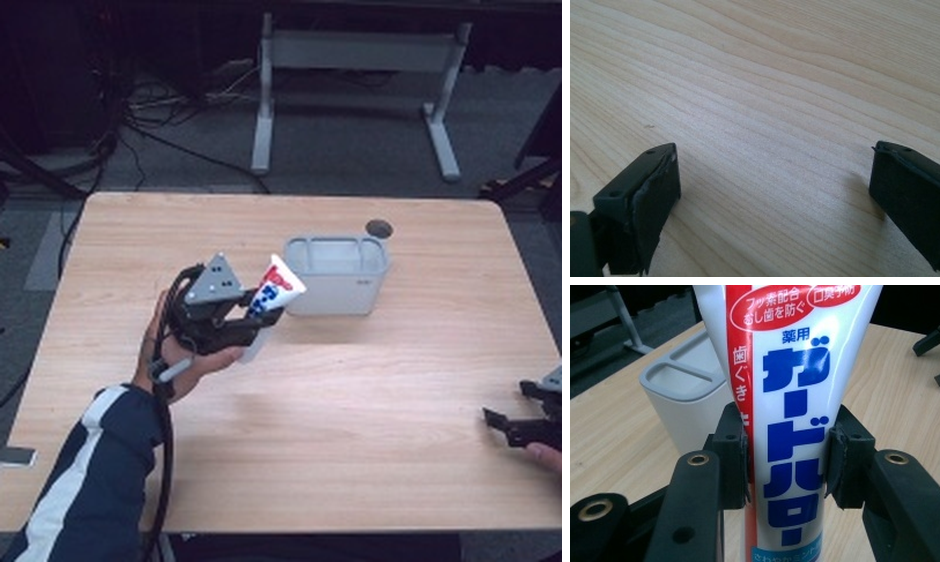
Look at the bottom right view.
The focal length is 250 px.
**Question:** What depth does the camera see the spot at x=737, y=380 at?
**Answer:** 85 mm

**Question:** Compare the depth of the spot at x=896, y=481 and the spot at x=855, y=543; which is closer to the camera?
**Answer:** the spot at x=896, y=481

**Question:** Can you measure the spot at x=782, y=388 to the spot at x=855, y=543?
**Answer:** 196 mm

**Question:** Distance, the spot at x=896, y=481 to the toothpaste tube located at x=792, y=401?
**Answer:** 39 mm

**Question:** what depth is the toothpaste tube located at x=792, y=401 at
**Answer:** 84 mm

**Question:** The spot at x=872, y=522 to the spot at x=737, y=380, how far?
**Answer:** 62 mm

